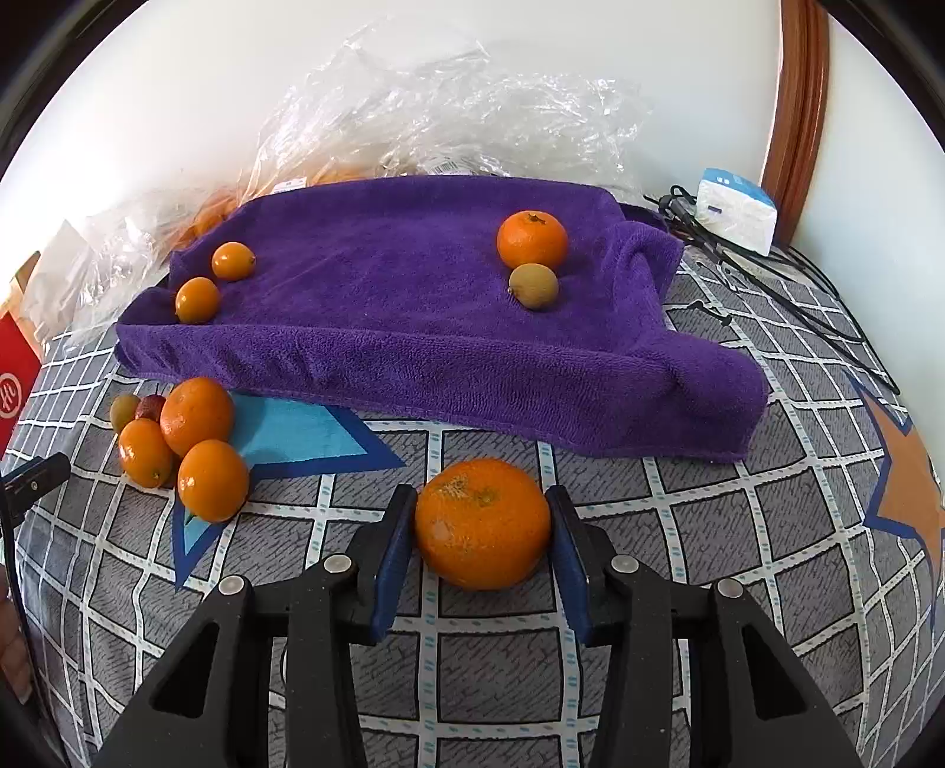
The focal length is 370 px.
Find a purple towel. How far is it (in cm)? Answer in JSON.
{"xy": [414, 308], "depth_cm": 18.7}
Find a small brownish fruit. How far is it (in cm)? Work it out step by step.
Pixel: (533, 285)
Edges: (508, 286), (558, 286)
Size in pixels = 558 - 508 = 50 px
Physical size ≈ 2.5 cm
Depth = focal length × physical size / size in pixels = 370 × 2.5 / 50 = 18.5 cm
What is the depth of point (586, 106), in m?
0.243
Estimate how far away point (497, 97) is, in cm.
26.5
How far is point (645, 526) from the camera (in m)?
0.115
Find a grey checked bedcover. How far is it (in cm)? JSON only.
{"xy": [739, 550], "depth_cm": 10.3}
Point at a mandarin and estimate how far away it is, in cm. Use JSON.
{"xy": [532, 240], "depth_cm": 18.5}
